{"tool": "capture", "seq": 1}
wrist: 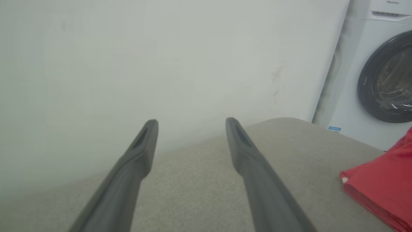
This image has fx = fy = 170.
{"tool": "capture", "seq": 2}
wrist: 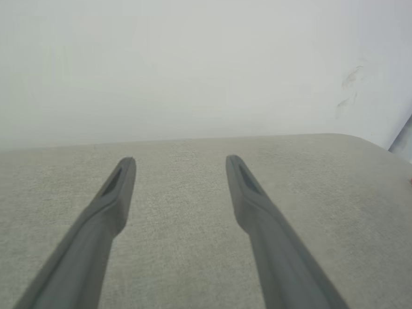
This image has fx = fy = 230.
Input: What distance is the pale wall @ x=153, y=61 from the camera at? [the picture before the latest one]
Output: Estimated at 43.2 cm.
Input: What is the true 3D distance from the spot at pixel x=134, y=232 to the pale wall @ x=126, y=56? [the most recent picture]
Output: Somewhere around 35.9 cm.
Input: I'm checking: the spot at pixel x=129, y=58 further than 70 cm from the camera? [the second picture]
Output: No.
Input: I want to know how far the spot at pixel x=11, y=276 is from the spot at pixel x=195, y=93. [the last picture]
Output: About 46.3 cm.
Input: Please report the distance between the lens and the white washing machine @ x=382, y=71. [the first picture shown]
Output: Depth: 89.5 cm.
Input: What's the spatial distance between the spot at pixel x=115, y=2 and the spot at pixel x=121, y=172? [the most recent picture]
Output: They're about 42.1 cm apart.
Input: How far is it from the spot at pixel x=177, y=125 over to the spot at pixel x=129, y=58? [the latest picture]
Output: I'd say 19.2 cm.
